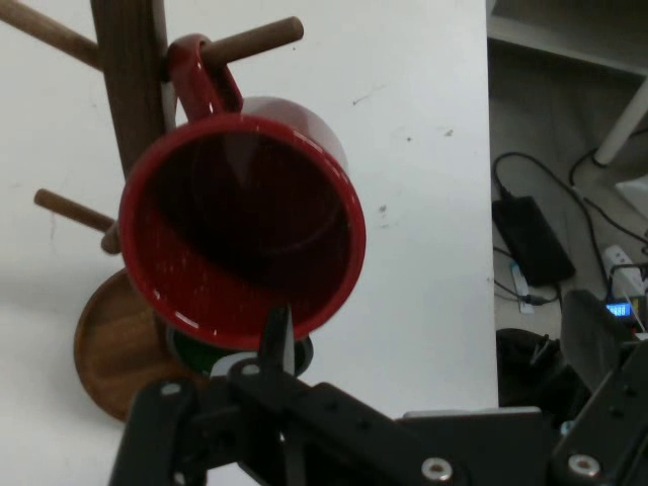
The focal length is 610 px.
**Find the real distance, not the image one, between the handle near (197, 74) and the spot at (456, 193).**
about 0.389 m

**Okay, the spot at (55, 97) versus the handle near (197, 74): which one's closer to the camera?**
the handle near (197, 74)

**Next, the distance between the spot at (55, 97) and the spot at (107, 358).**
about 0.278 m

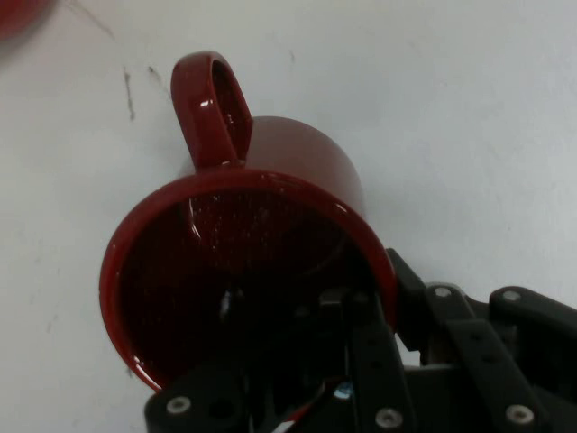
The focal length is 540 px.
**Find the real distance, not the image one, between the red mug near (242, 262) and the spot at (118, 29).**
about 0.157 m

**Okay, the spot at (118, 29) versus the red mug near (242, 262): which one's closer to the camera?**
the red mug near (242, 262)

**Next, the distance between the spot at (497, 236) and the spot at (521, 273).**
about 0.020 m

